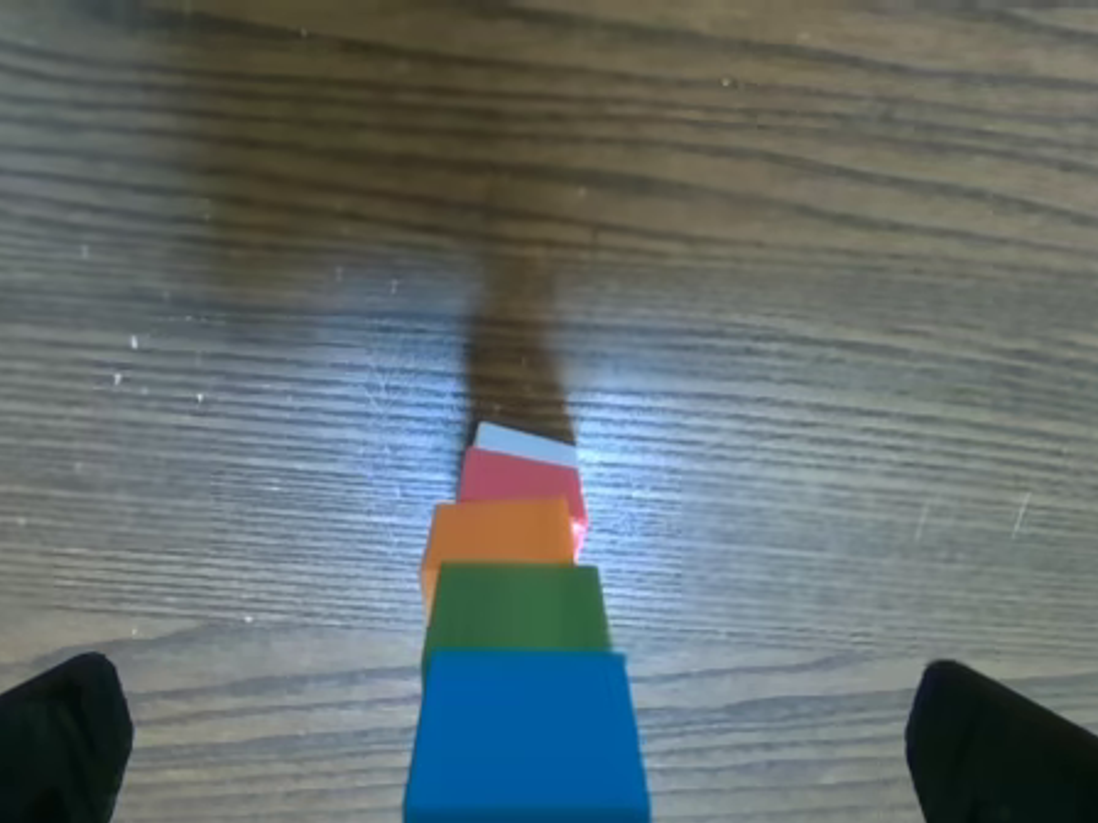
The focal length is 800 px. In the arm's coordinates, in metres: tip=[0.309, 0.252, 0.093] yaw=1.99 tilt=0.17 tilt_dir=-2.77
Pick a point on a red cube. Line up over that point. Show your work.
Red cube: pixel (525, 478)
Going straight down, the gripper lands at: (523, 594)
Error right in the picture ≈ 0.001 m
Error up in the picture ≈ -0.001 m
Picture right, in the arm's axes = (cos(yaw), sin(yaw)) = (cos(1.99), sin(1.99)) = (-0.407, 0.913)
Picture up, in the arm's axes = (-sin(yaw), cos(yaw)) = (-0.913, -0.407)
Move = error right * picture right + error up * picture up = 0.001 * (-0.407, 0.913) + (-0.001) * (-0.913, -0.407) = (0.001, 0.001) m
Goal = tip + move = (0.309, 0.252) + (0.001, 0.001) = (0.310, 0.253) m
Length of the move = sqrt(0.001^2 + 0.001^2) = 0.001 m
Lined up before moving (within 0.02 m)? 0.001 < 0.02, so yes
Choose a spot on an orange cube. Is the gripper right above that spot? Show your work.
Orange cube: pixel (506, 532)
Going straight down, the gripper lands at: (523, 594)
Error right in the picture ≈ -0.003 m
Error up in the picture ≈ 0.000 m
Picture right, in the arm's axes = (cos(yaw), sin(yaw)) = (cos(1.99), sin(1.99)) = (-0.407, 0.913)
Picture up, in the arm's axes = (-sin(yaw), cos(yaw)) = (-0.913, -0.407)
Move = error right * picture right + error up * picture up = -0.003 * (-0.407, 0.913) + 0.000 * (-0.913, -0.407) = (0.001, -0.003) m
Goal = tip + move = (0.309, 0.252) + (0.001, -0.003) = (0.310, 0.249) m
Length of the move = sqrt(0.001^2 + (-0.003)^2) = 0.003 m
Lined up (within 0.02 m)? 0.003 < 0.02, so yes
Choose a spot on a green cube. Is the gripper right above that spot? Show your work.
Green cube: pixel (518, 608)
Going straight down, the gripper lands at: (523, 594)
Error right in the picture ≈ -0.001 m
Error up in the picture ≈ -0.002 m
Picture right, in the arm's axes = (cos(yaw), sin(yaw)) = (cos(1.99), sin(1.99)) = (-0.407, 0.913)
Picture up, in the arm's axes = (-sin(yaw), cos(yaw)) = (-0.913, -0.407)
Move = error right * picture right + error up * picture up = -0.001 * (-0.407, 0.913) + (-0.002) * (-0.913, -0.407) = (0.002, 0.000) m
Goal = tip + move = (0.309, 0.252) + (0.002, 0.000) = (0.311, 0.252) m
Length of the move = sqrt(0.002^2 + 0.000^2) = 0.002 m
Lined up (within 0.02 m)? 0.002 < 0.02, so yes
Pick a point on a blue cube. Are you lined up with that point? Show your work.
Blue cube: pixel (525, 750)
Going straight down, the gripper lands at: (523, 594)
Error right in the picture ≈ 0.001 m
Error up in the picture ≈ -0.008 m
Picture right, in the arm's axes = (cos(yaw), sin(yaw)) = (cos(1.99), sin(1.99)) = (-0.407, 0.913)
Picture up, in the arm's axes = (-sin(yaw), cos(yaw)) = (-0.913, -0.407)
Move = error right * picture right + error up * picture up = 0.001 * (-0.407, 0.913) + (-0.008) * (-0.913, -0.407) = (0.007, 0.004) m
Goal = tip + move = (0.309, 0.252) + (0.007, 0.004) = (0.316, 0.256) m
Length of the move = sqrt(0.007^2 + 0.004^2) = 0.008 m
Lined up (within 0.02 m)? 0.008 < 0.02, so yes
